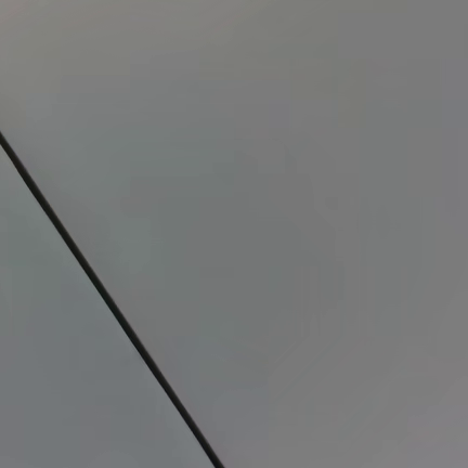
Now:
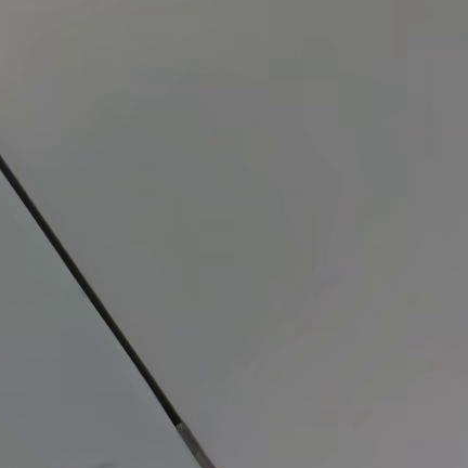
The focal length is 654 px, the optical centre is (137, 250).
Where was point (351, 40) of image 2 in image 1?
[400, 114]
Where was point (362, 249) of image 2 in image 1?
[415, 317]
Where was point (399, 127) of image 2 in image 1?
[449, 197]
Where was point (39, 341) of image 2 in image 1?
[97, 403]
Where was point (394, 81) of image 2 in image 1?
[443, 153]
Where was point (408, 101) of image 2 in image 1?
[458, 172]
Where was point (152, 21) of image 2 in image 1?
[206, 98]
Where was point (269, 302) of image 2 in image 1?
[322, 369]
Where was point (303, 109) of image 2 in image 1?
[353, 180]
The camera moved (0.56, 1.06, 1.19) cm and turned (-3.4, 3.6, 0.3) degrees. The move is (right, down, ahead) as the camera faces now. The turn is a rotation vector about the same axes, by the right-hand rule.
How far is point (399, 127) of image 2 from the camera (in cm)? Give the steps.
In image 1: (449, 197)
Lens distortion: small
With the camera's turn undone = (449, 197) rotated by (3.4, -3.6, -0.3) degrees = (401, 158)
Disparity in y = 158 - 127 = 31 px
Pixels from centre = 158 - 250 = -92 px
Depth = (focal length × move down - pixels from centre × move ahead) / disparity = (654 × 1.06 - (-92) × 1.19) / 31 = (693.24 - (-109.48)) / 31 = 802.72 / 31 = 25.9 cm
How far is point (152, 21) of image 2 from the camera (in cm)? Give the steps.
In image 1: (206, 98)
Lens distortion: small
With the camera's turn undone = (206, 98) rotated by (3.4, -3.6, -0.3) degrees = (165, 57)
Disparity in y = 57 - 21 = 36 px
Pixels from centre = 57 - 250 = -193 px
Depth = (focal length × move down - pixels from centre × move ahead) / disparity = (654 × 1.06 - (-193) × 1.19) / 36 = (693.24 - (-229.67)) / 36 = 922.91 / 36 = 25.6 cm
